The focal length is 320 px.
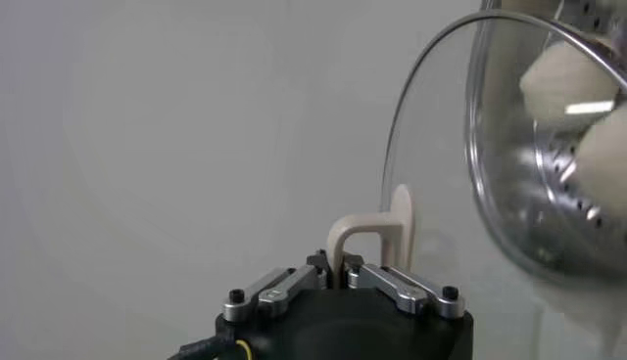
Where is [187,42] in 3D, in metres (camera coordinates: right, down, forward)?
(-0.217, -0.246, 0.553)

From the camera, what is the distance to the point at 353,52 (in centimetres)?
53.6

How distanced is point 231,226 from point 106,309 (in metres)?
0.312

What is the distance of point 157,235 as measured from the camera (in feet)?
1.978

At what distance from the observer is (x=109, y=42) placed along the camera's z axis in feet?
1.844

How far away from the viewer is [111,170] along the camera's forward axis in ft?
1.944

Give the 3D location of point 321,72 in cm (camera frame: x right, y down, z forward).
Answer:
(1.4, -18.9, 54.4)

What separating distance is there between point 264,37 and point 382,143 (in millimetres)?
268

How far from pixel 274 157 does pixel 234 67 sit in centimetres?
17.0

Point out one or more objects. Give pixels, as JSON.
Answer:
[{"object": "cream handle", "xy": [375, 223]}]

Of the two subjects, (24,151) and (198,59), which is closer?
(198,59)

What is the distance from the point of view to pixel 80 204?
60.7cm

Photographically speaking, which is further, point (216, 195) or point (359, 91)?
point (216, 195)

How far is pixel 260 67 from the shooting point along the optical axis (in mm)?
550

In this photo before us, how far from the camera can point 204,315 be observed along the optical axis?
61.5 centimetres

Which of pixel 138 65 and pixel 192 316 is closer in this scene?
pixel 138 65

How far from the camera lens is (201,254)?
0.601 meters

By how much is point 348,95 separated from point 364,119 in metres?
0.050
